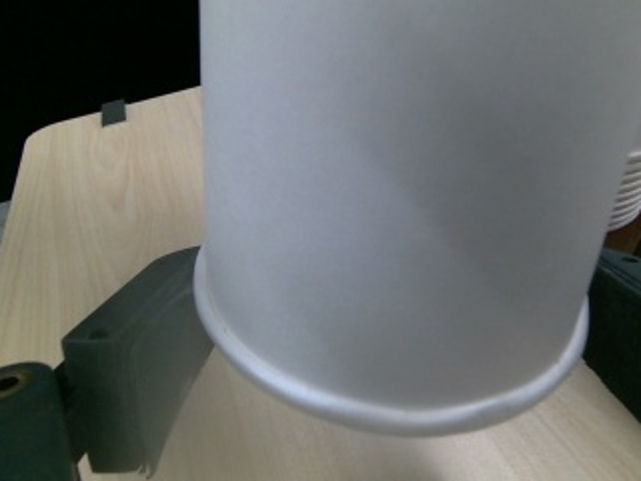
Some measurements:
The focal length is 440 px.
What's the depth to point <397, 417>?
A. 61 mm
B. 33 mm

A

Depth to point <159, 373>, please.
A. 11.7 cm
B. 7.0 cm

B

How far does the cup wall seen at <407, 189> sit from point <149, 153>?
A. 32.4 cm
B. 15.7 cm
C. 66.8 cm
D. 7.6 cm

A

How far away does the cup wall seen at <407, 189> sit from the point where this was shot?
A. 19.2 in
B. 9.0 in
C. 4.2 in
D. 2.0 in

D

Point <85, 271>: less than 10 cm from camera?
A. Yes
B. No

B

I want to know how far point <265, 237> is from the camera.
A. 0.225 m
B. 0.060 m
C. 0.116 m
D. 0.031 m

B

